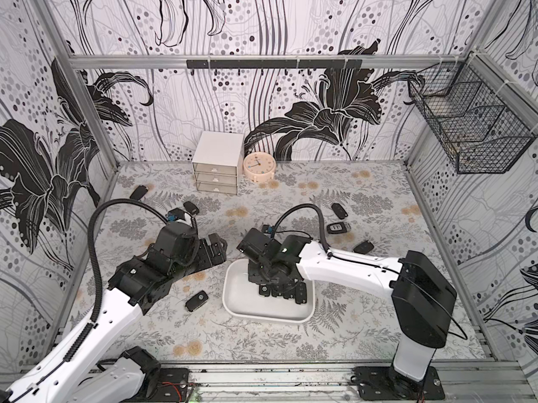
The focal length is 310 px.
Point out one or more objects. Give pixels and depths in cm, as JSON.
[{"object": "pink round alarm clock", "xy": [259, 167], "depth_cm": 118.7}, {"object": "white mini drawer cabinet", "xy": [217, 161], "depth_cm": 104.1}, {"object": "black key", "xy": [189, 206], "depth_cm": 109.3}, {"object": "black flip key", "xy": [195, 302], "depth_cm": 88.2}]
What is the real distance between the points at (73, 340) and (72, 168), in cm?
69.4
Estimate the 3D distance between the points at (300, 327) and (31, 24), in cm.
105.5
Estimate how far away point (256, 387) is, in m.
0.756
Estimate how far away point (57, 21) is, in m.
0.853
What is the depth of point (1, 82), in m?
0.699
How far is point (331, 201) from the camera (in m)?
1.121
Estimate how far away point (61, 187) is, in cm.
93.3
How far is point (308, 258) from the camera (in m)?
0.582
